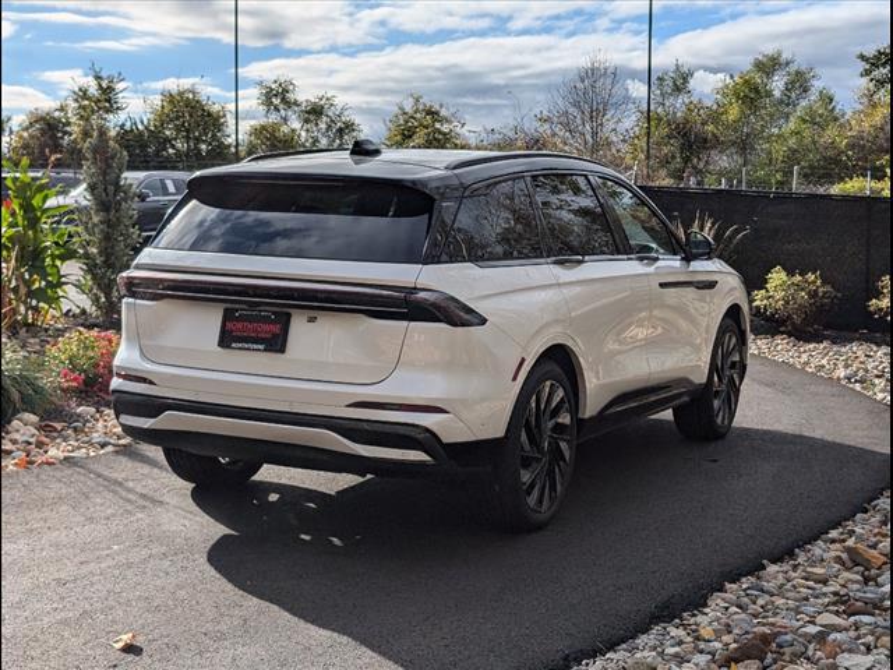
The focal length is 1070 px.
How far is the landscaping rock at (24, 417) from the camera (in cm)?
713.7
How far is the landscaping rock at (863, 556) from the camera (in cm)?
500.0
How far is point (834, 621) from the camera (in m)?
4.277
